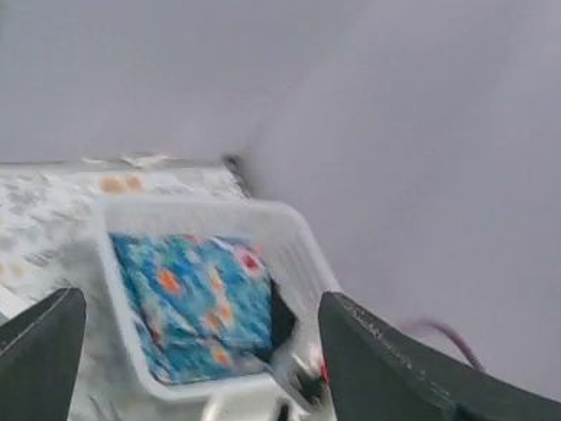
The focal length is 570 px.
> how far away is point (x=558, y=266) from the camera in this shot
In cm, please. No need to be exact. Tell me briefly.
Seen from the camera, point (x=558, y=266) lies at a depth of 73 cm.
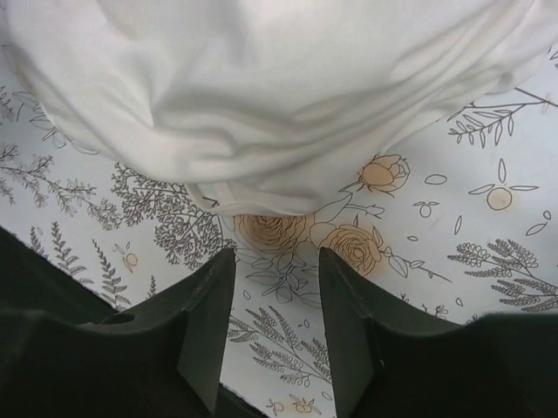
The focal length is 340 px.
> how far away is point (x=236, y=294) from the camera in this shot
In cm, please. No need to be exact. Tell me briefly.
Seen from the camera, point (x=236, y=294) lies at a depth of 18 cm.
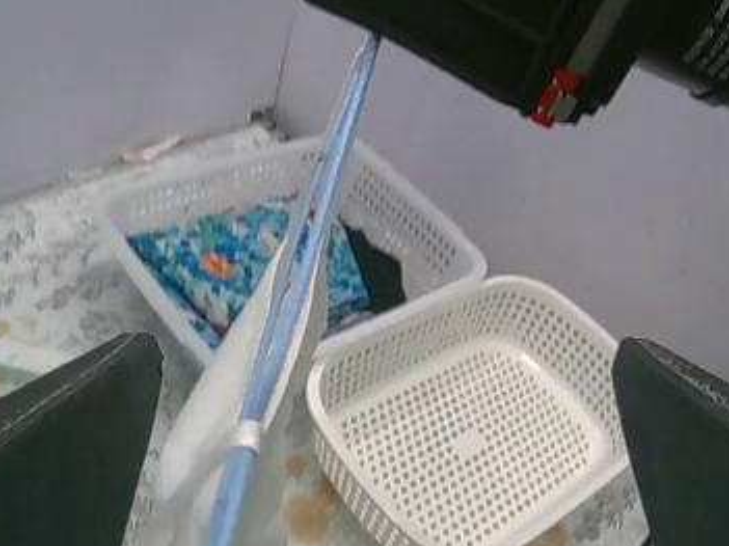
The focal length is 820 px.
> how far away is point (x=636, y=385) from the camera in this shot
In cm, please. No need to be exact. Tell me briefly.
Seen from the camera, point (x=636, y=385) lies at a depth of 14 cm.
